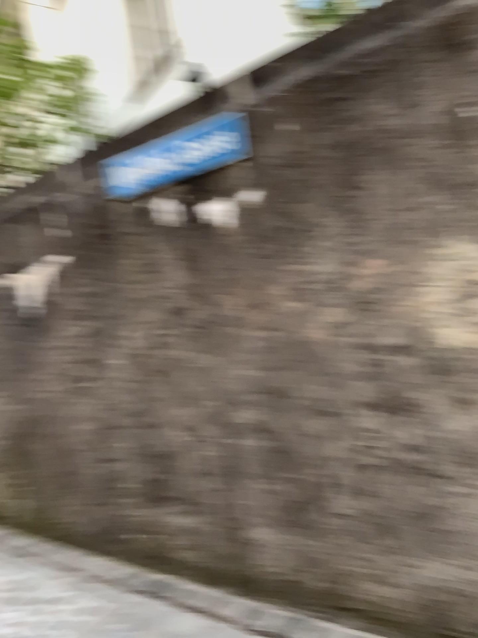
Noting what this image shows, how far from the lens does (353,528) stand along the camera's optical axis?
2.11 meters

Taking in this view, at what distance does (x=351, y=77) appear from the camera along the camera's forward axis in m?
2.09

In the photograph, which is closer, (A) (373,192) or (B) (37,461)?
(A) (373,192)

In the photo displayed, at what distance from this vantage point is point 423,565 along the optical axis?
6.40 ft

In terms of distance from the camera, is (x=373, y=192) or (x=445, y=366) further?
(x=373, y=192)

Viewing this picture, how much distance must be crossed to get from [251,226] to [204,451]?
42.3 inches

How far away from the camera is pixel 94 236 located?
297 cm

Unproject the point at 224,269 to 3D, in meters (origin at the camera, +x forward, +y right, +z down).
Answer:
(2.46, -0.07, -0.22)

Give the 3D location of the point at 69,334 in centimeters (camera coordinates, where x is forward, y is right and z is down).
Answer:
(310, -99, 10)

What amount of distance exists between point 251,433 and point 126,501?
3.00ft

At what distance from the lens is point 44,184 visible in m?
3.25

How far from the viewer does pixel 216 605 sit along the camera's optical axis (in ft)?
7.75

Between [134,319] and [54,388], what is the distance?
78cm

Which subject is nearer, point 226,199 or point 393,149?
point 393,149

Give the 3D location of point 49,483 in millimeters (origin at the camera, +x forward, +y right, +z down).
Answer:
(3215, -1144, 1000)

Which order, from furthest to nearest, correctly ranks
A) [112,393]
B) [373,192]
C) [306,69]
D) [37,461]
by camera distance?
[37,461] → [112,393] → [306,69] → [373,192]

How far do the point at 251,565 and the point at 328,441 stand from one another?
0.71 meters

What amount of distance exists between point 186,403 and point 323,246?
3.35ft

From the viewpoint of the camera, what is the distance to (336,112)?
6.99 feet

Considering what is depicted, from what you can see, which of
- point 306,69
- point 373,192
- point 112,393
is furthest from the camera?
point 112,393

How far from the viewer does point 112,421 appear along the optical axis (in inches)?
114

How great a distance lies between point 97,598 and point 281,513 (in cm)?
104

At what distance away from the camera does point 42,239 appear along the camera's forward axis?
3232 millimetres
